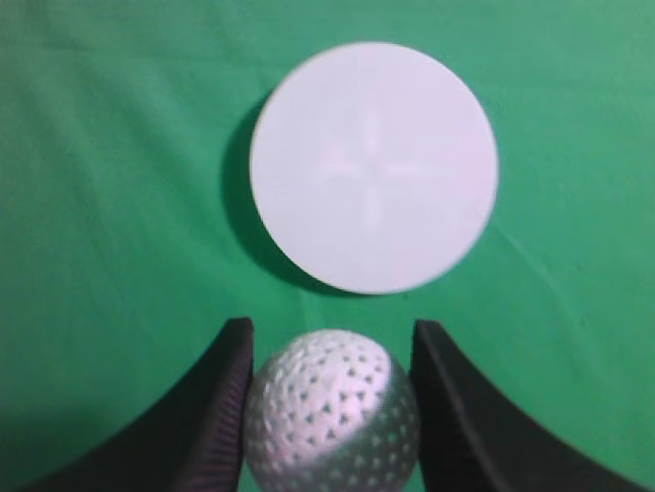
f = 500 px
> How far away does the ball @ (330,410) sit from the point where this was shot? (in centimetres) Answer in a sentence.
From the lens, the ball @ (330,410) is about 9 cm away.
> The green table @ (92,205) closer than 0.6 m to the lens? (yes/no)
Yes
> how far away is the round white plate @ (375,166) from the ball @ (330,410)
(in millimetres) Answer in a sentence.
A string stretched from the ball @ (330,410) to the round white plate @ (375,166) would measure 169 mm.
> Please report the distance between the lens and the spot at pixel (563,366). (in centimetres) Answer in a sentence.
In camera coordinates, the spot at pixel (563,366) has a depth of 24 cm.
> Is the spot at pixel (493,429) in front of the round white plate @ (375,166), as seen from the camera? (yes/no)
Yes
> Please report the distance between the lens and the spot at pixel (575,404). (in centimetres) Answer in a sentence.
Looking through the camera, the spot at pixel (575,404) is about 24 cm away.
